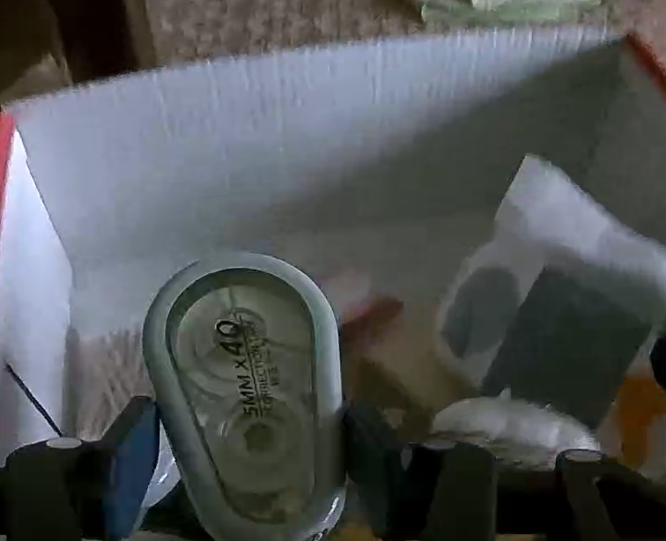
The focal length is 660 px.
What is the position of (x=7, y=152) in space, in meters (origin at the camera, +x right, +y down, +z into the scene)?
(-0.122, -0.045, 0.225)

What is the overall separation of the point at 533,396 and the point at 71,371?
18.5 cm

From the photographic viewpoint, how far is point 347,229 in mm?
331

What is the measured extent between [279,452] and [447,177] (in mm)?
203

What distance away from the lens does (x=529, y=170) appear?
22.6cm

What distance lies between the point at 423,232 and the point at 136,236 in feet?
0.463

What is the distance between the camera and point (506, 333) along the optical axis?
0.228 m

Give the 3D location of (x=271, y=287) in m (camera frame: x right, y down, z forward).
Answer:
(-0.016, 0.004, 0.170)

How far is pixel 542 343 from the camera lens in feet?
0.725

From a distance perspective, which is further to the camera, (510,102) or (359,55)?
(510,102)

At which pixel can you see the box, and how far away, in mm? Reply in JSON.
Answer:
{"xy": [345, 116], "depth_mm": 277}

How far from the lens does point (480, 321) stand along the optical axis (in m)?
0.235

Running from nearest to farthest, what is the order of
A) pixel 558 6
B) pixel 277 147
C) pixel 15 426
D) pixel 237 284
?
pixel 237 284 → pixel 15 426 → pixel 277 147 → pixel 558 6

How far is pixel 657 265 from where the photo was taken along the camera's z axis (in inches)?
7.88

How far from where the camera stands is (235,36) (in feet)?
1.447

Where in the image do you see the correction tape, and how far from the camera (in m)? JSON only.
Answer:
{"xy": [242, 389], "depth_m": 0.157}

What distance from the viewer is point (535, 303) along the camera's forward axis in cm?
22.4

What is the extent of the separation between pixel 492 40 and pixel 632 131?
0.082 m

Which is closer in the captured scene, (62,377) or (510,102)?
(62,377)
